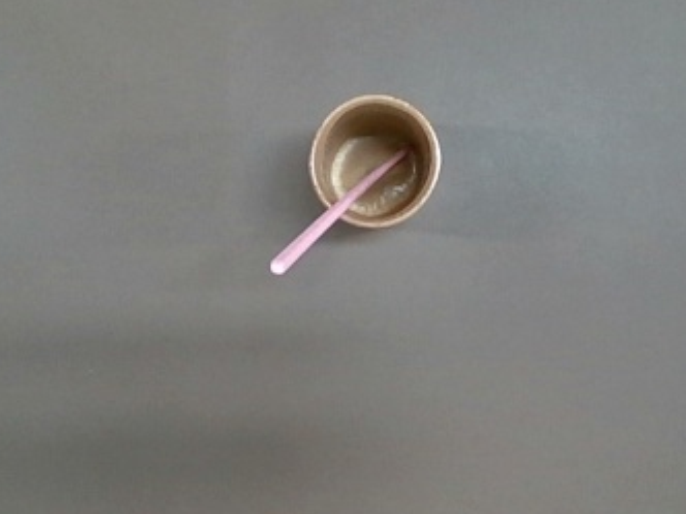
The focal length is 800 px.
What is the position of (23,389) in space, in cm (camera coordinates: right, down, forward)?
(-25.4, 10.6, 63.7)

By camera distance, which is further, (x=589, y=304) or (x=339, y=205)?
(x=589, y=304)

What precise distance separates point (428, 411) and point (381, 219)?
18.8 cm

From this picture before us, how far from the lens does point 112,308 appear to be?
0.630 m

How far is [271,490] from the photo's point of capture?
24.82 inches

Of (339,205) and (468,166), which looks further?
(468,166)

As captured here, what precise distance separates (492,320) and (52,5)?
409 millimetres

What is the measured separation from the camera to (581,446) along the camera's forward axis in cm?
61.5

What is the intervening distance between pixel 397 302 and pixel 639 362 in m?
0.194

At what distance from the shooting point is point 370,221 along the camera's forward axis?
509 mm

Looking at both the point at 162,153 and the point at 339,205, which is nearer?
the point at 339,205

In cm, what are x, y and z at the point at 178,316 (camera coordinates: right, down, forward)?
(-12.7, 4.8, 62.7)

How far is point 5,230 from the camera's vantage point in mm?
631

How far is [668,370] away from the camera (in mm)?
608

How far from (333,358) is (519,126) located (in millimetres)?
226

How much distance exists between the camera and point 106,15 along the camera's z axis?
618 millimetres

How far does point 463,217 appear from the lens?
2.004 ft

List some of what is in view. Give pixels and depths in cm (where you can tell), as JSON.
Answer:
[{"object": "thin pale pink chopstick", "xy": [323, 226], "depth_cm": 49.3}, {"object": "tall orange-brown cup", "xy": [375, 164]}]
